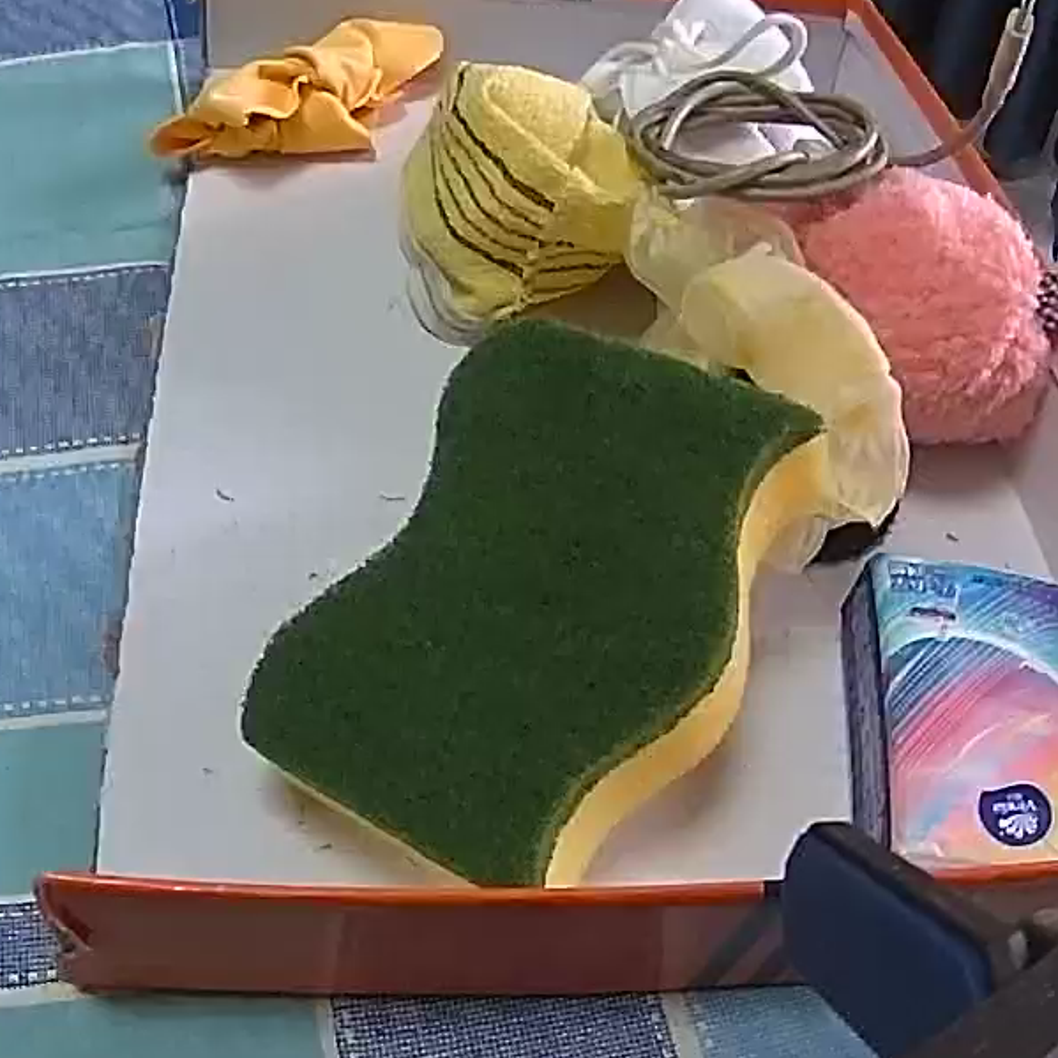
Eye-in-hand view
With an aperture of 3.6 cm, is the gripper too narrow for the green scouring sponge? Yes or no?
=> Yes
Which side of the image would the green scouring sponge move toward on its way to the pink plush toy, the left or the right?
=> right
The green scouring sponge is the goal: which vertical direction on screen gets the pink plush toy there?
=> down
